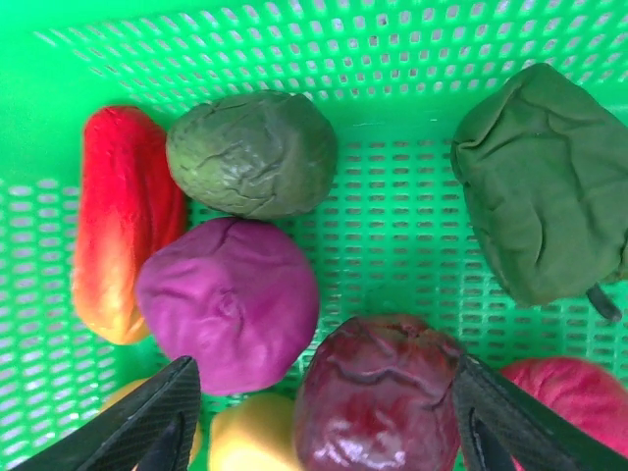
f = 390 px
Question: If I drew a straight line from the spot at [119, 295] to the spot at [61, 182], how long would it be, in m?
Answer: 0.068 m

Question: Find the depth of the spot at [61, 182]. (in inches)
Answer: 7.7 in

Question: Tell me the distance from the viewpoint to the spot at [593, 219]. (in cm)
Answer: 12.0 cm

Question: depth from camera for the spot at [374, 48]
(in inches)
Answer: 5.5 in

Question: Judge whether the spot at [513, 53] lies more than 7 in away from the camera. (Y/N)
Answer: N

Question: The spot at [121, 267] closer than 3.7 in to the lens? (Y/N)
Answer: N

